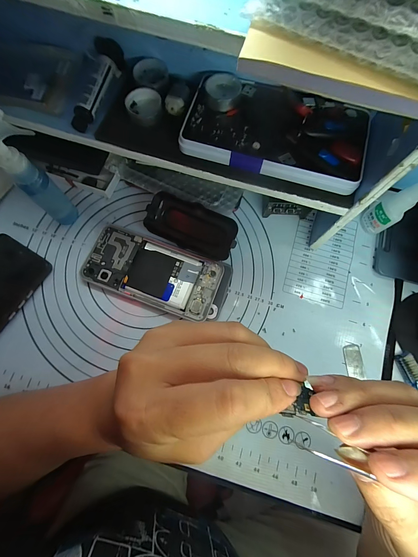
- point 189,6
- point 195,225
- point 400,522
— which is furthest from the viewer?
point 195,225

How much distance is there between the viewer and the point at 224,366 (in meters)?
0.128

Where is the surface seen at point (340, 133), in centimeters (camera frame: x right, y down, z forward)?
(11.7, -12.9, 22.7)

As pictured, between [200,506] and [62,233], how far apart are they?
0.571 m

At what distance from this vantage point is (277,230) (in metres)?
0.332

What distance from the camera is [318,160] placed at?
0.739ft

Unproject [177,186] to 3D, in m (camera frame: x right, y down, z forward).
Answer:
(-0.040, -0.117, 0.322)

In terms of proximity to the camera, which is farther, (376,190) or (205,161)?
(205,161)

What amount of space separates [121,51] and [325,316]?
1.190 ft

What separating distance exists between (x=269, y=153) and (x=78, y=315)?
26.9cm

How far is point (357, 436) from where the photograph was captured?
116mm

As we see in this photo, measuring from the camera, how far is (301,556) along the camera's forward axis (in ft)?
1.341

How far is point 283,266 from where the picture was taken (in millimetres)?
320

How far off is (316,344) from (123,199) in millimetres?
301

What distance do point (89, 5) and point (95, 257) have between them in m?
0.221

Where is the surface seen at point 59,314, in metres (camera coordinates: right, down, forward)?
(-0.173, 0.042, 0.297)

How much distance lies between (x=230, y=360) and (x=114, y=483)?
18.04 inches

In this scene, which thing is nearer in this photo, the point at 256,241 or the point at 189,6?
the point at 189,6

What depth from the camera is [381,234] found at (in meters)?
0.325

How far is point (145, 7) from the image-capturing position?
136 millimetres

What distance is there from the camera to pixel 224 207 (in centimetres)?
31.9

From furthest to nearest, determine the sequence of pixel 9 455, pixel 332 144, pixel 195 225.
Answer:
pixel 195 225 → pixel 332 144 → pixel 9 455

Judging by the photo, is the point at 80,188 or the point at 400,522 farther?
the point at 80,188
